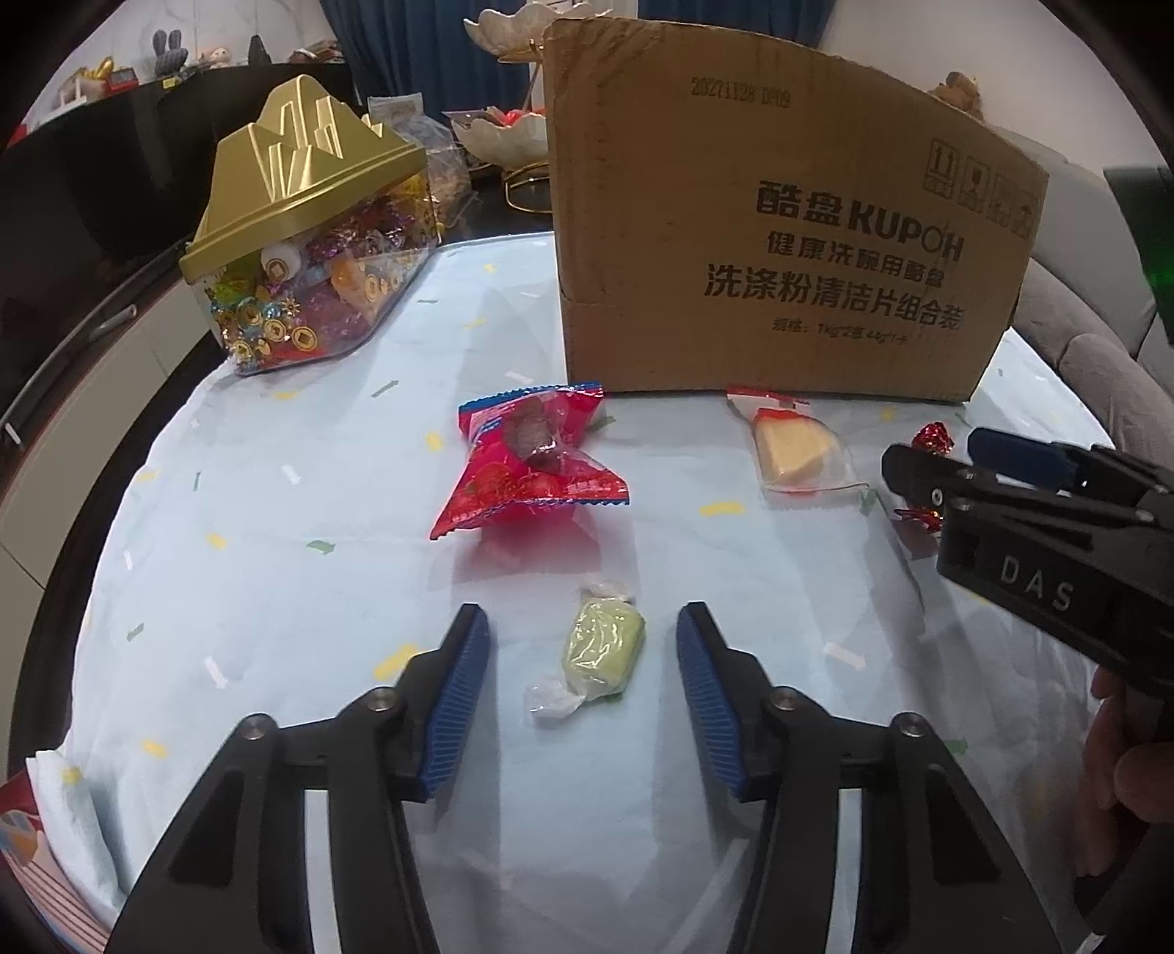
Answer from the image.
### The pale green candy at pixel (605, 641) width?
0.02 metres

### What's nearer the camera in this picture, the gold mountain-shaped lid at pixel (307, 160) or the tall cardboard box at pixel (772, 213)?
[A] the gold mountain-shaped lid [B] the tall cardboard box
B

### How much distance separates the camera from the pale green candy at pixel (605, 641)?
[A] 0.22 metres [B] 0.12 metres
B

### Taking depth into account, what's the distance between the red snack packet at pixel (527, 465) and the gold mountain-shaped lid at pixel (307, 160)?
[A] 0.23 metres [B] 0.13 metres
A

